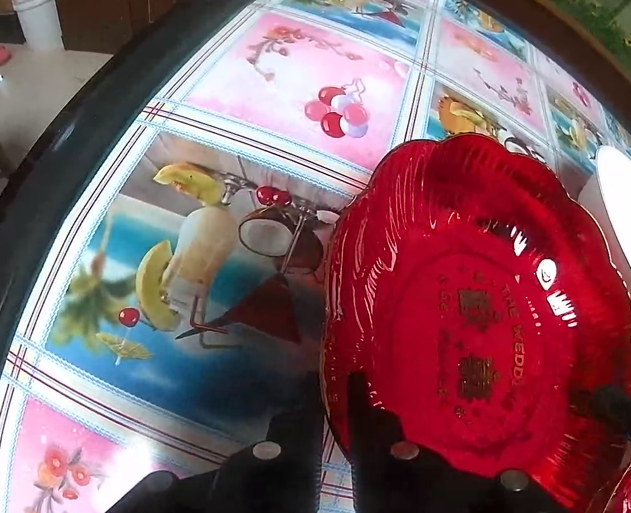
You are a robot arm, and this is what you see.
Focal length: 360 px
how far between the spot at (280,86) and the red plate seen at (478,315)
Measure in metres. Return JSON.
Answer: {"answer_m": 0.177}
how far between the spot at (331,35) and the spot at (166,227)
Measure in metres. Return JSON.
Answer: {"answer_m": 0.198}
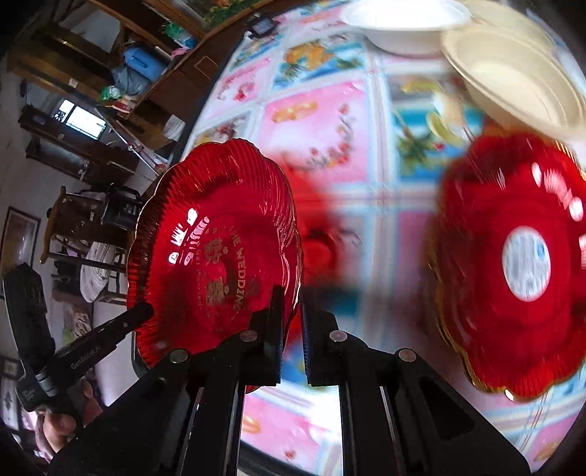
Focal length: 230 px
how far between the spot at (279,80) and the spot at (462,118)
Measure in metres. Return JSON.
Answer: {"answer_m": 0.225}
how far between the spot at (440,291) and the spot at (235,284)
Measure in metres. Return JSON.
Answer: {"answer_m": 0.144}
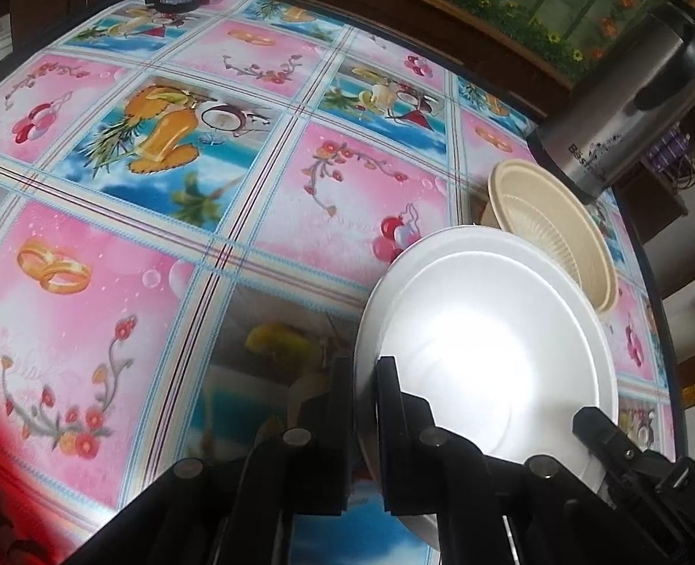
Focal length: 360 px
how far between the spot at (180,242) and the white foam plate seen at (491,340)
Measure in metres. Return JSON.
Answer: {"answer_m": 0.171}
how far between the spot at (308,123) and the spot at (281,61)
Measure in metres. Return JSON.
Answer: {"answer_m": 0.101}
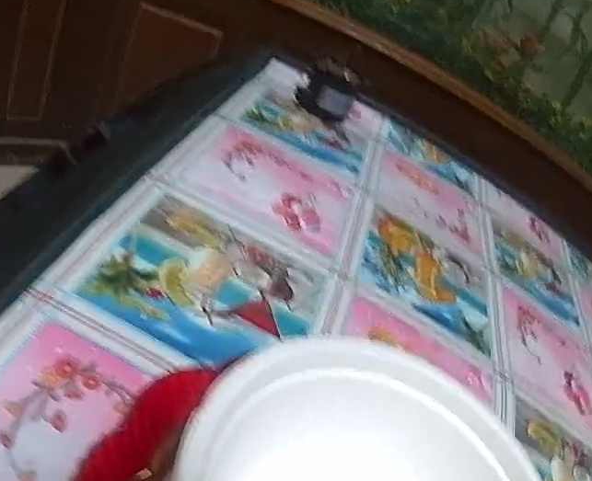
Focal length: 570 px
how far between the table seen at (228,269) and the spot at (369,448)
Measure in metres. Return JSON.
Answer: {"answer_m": 0.176}
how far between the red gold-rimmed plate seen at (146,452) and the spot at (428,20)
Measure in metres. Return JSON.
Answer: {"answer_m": 1.365}
